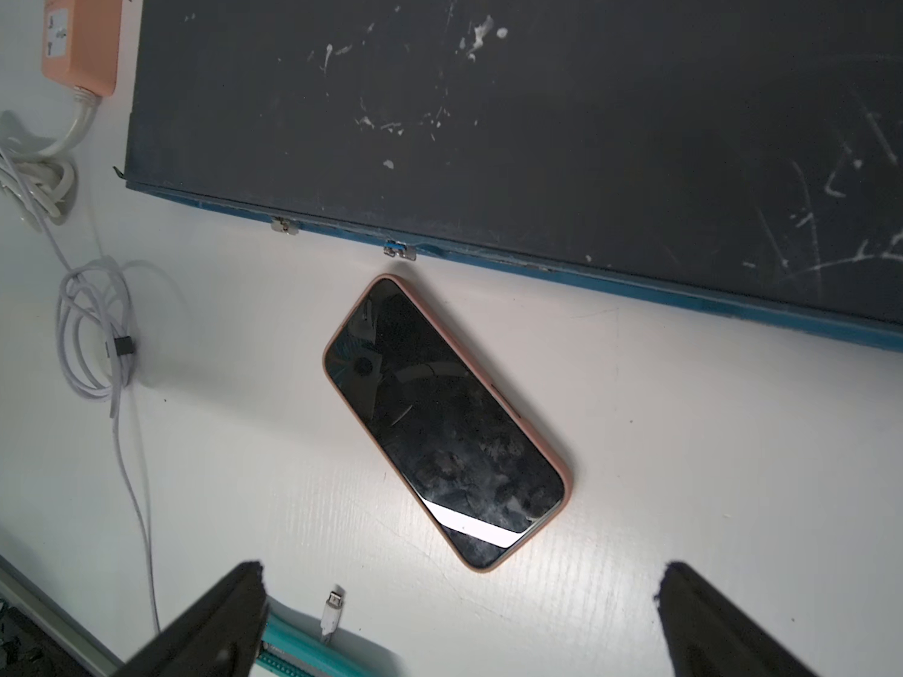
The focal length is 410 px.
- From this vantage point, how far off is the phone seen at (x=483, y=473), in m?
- ~0.210 m.
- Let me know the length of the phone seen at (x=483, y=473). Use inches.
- ~5.9 in.
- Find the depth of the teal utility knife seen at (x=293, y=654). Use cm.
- ~26.2 cm.
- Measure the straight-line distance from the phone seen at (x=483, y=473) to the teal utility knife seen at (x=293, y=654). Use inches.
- ~7.1 in.
